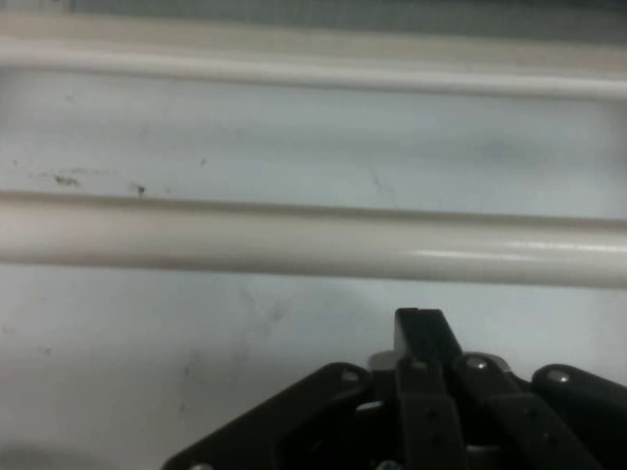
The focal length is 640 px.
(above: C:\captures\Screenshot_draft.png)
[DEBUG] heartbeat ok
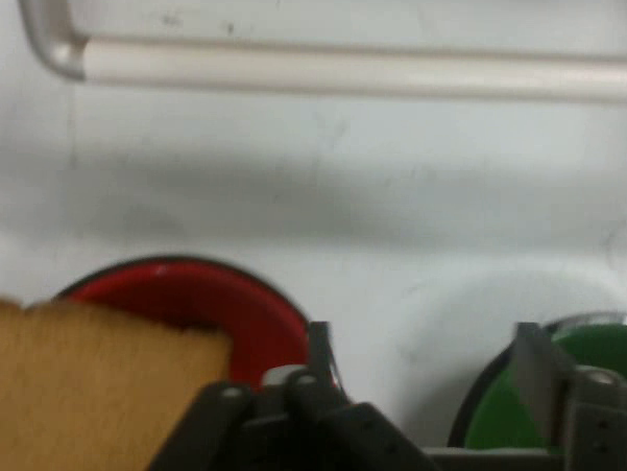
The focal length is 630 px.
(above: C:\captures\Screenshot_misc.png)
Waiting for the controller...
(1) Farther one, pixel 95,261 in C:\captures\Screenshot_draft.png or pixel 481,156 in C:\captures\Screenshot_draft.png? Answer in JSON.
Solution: {"estimate": "pixel 481,156 in C:\\captures\\Screenshot_draft.png"}
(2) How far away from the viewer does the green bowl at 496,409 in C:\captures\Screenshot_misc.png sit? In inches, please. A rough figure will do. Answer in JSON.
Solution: {"estimate_in": 12}
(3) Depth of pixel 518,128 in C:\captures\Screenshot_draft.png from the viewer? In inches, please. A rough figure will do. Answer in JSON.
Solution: {"estimate_in": 13}
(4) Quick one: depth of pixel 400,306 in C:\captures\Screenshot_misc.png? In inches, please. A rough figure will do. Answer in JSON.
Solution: {"estimate_in": 13}
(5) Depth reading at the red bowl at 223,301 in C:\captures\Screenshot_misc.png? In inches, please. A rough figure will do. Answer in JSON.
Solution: {"estimate_in": 11}
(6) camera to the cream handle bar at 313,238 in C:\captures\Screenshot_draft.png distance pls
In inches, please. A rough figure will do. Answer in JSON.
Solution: {"estimate_in": 6}
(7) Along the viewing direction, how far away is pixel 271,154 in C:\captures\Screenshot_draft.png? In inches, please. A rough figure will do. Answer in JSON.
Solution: {"estimate_in": 12}
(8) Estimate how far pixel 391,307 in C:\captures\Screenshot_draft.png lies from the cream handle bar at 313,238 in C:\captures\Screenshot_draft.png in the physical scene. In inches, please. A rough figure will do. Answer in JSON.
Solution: {"estimate_in": 5}
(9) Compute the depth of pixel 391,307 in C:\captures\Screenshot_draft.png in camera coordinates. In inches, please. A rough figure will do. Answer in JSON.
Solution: {"estimate_in": 11}
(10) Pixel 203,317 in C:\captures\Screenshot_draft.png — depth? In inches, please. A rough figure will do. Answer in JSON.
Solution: {"estimate_in": 11}
